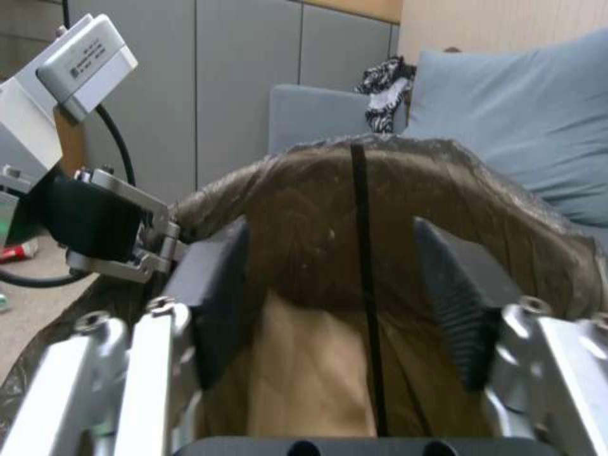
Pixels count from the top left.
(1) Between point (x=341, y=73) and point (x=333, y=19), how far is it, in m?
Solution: Around 0.214 m.
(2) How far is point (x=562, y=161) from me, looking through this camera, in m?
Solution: Approximately 0.808 m.
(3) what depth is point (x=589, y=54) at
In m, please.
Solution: I'd estimate 0.833 m.
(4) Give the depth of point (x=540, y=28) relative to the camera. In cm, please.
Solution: Maybe 104.4 cm.
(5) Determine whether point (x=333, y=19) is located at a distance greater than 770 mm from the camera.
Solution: yes
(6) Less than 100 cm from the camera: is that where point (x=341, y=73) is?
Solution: no
